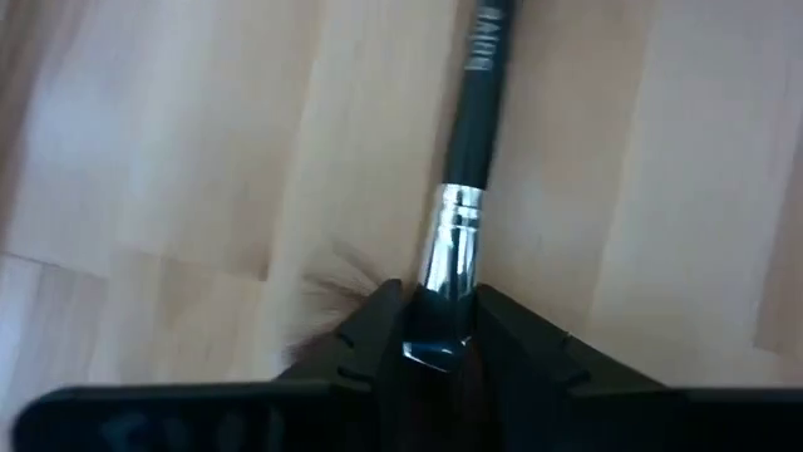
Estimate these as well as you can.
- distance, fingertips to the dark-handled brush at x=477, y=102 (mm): 52
